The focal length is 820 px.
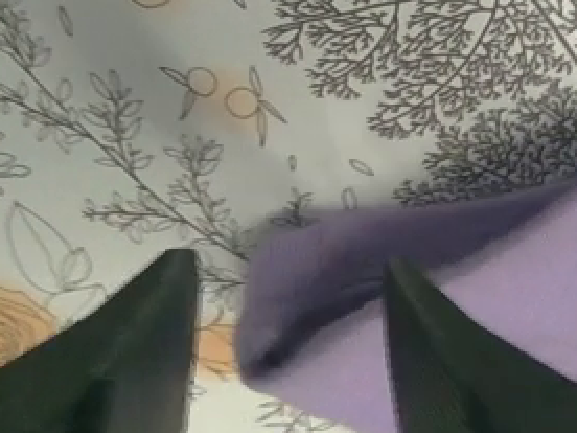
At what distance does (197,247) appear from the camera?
18.5cm

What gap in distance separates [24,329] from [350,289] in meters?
0.081

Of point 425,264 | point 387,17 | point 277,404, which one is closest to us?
point 387,17

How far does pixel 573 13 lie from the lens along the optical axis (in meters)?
0.150

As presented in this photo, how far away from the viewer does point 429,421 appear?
0.303 feet

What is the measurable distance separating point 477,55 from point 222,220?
64 mm

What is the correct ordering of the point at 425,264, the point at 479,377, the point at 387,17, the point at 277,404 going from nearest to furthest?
the point at 479,377, the point at 387,17, the point at 425,264, the point at 277,404

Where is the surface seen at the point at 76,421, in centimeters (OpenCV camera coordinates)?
(-2.0, 1.9, 7.6)

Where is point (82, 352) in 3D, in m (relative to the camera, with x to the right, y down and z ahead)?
(-0.024, 0.016, 0.097)

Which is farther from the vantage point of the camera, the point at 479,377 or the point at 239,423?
the point at 239,423

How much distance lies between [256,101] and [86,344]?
0.076m

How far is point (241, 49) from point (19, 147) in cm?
5.2

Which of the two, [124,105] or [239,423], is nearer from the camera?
[124,105]

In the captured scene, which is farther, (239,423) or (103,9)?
(239,423)

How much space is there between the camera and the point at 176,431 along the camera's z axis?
0.124 metres

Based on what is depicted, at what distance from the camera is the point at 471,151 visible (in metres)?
0.168

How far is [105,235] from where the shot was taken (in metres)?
0.183

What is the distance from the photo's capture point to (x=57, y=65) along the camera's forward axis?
16.0 centimetres

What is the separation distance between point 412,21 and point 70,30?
65mm

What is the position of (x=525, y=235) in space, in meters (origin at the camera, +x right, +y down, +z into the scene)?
(0.048, 0.004, 0.166)

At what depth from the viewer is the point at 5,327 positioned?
20.0 centimetres

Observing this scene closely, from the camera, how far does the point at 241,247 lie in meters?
0.184
